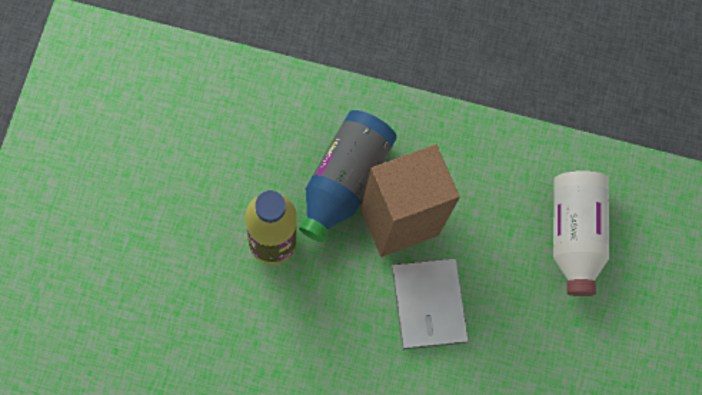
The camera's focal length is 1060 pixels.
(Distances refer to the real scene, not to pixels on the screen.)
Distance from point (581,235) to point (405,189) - 8.7 in
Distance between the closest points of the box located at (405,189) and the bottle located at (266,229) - 3.2 in
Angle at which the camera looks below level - 73 deg
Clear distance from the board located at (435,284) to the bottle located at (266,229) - 4.3 in
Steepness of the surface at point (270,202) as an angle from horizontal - 0 deg
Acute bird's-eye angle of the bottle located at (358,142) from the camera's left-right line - 62 deg
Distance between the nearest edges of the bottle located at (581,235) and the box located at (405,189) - 4.8 in
